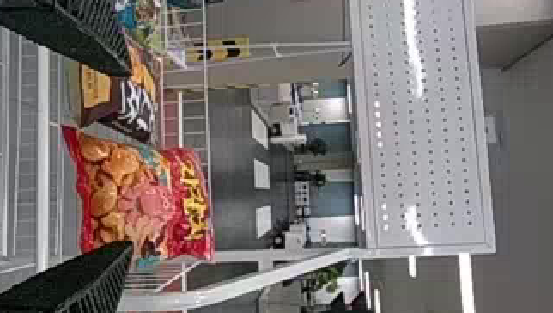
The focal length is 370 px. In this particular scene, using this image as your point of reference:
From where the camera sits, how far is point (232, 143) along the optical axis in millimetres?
5817

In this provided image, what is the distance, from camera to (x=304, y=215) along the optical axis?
12.138 metres

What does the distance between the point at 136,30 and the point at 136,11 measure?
0.081 ft

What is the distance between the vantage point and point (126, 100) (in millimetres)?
425

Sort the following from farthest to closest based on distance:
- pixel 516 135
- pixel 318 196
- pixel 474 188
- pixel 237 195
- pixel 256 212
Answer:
pixel 318 196, pixel 256 212, pixel 237 195, pixel 516 135, pixel 474 188

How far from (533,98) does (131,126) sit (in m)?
2.869

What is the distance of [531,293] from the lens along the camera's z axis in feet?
8.809

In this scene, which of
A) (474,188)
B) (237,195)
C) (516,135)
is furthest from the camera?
(237,195)

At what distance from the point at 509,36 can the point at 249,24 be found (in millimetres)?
1632

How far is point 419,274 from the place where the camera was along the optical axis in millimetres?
5644

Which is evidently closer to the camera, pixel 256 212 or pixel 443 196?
pixel 443 196

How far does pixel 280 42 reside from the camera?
2333 mm

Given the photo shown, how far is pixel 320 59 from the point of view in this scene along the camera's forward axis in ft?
8.440

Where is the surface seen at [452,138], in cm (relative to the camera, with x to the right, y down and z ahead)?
(27.9, -2.9, 59.1)

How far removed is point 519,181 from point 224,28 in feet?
7.896

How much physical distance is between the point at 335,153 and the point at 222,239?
24.556 feet

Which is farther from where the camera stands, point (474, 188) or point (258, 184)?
point (258, 184)

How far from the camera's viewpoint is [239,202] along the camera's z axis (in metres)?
5.982

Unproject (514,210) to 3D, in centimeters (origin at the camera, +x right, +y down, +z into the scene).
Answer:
(183.8, 41.9, 286.8)

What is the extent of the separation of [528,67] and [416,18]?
2.532 metres

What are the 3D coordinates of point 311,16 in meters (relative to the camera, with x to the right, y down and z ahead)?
(0.219, -0.873, 2.322)

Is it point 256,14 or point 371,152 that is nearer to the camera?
point 371,152

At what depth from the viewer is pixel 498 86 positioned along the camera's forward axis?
3004 millimetres
